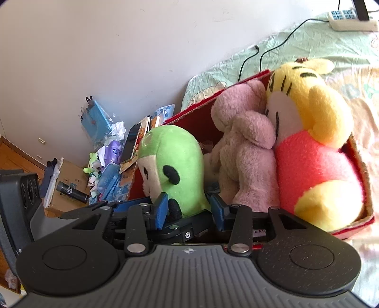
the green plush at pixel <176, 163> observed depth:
17.9 cm
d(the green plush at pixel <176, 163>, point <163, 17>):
53.9 cm
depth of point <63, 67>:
61.4 cm
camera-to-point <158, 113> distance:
70.1 cm
